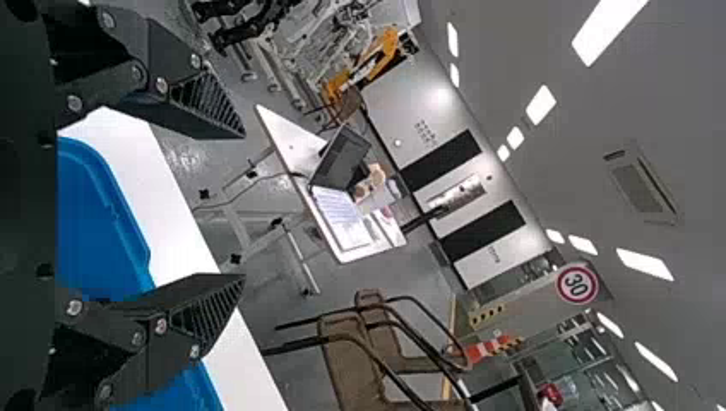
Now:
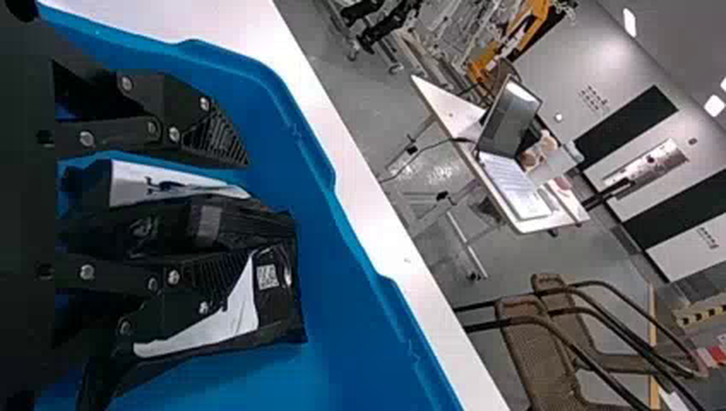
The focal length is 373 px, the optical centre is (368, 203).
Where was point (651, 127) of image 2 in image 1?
[463, 163]
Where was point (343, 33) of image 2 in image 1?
[193, 28]
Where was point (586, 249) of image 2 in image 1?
[408, 262]
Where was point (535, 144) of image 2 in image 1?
[364, 180]
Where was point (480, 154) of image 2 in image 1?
[313, 189]
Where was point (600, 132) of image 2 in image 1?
[427, 162]
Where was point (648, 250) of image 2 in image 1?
[454, 263]
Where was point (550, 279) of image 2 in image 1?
[371, 295]
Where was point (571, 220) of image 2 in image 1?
[389, 246]
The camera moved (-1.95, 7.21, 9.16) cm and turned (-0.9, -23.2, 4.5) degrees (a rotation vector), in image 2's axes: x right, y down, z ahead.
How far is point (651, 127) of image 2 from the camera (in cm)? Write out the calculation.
In image 1: (463, 163)
Lens distortion: small
With the camera's turn undone = (463, 163) rotated by (0.9, 23.2, -4.5) degrees = (649, 132)
Disparity in y = 132 − 127 = 5 px, too small to triangulate
Depth ≈ 722.7 cm
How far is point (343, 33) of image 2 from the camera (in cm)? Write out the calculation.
In image 1: (193, 28)
Lens distortion: small
With the camera's turn undone = (193, 28) rotated by (0.9, 23.2, -4.5) degrees = (343, 46)
Disparity in y = 46 − 33 = 13 px
Pixels from centre = 46 − 203 = -157 px
Depth = (focal length × move down − pixels from centre × move ahead) / disparity = (373 × 7.21 − (-157) × 9.16) / 13 = (2689.33 − (-1438.12)) / 13 = 4127.45 / 13 = 317.5 cm
